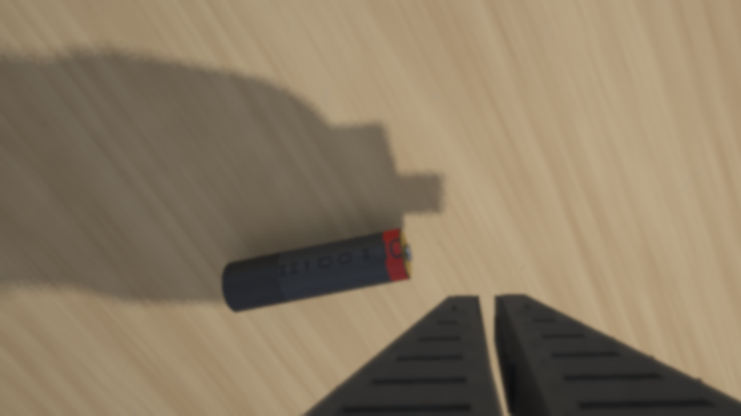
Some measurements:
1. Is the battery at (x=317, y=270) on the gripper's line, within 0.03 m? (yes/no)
No.
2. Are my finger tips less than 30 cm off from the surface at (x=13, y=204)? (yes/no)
Yes.
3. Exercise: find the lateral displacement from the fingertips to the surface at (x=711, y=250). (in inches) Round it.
Right 3 in.
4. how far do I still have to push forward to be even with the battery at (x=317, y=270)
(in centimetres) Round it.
3 cm.
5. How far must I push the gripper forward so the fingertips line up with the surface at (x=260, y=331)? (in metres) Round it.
0.05 m.
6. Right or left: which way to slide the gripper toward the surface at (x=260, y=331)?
Left.
